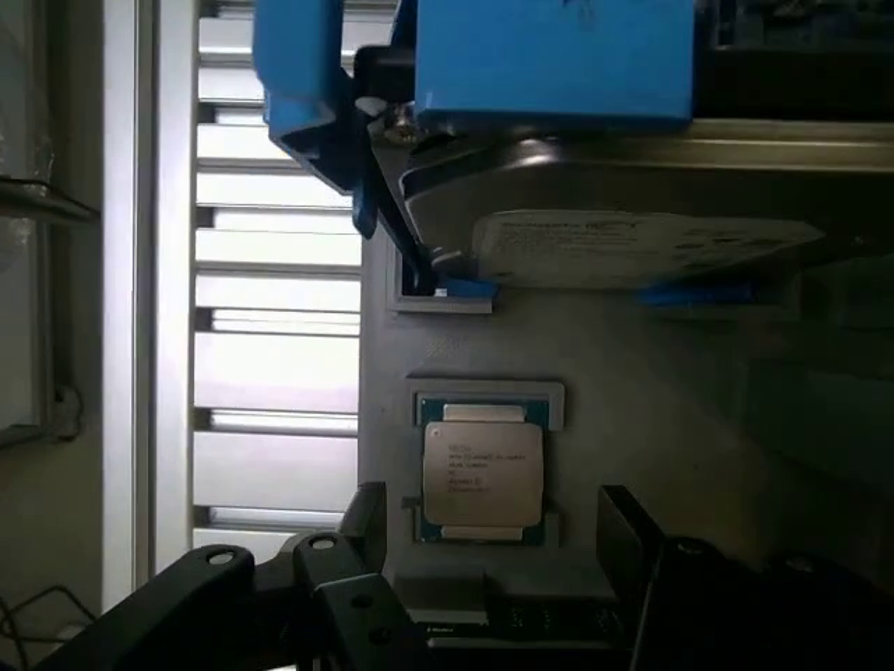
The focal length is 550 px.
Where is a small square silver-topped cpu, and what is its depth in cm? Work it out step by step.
Location: (482, 467)
Edges: (423, 478), (542, 478)
Apparent size = 542 - 423 = 119 px
Physical size ≈ 4.2 cm
Distance = focal length × physical size / apparent size = 550 × 4.2 / 119 = 19.4 cm
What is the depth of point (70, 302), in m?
1.050
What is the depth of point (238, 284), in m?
0.216
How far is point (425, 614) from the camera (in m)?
0.189
